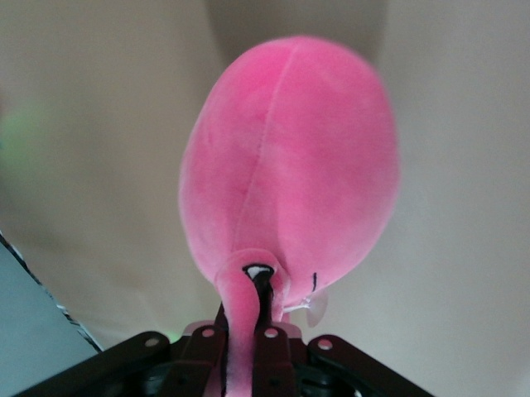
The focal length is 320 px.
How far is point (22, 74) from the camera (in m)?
0.404
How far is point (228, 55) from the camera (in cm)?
31.1
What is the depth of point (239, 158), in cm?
16.6
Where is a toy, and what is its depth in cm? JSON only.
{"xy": [290, 158], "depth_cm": 16.6}
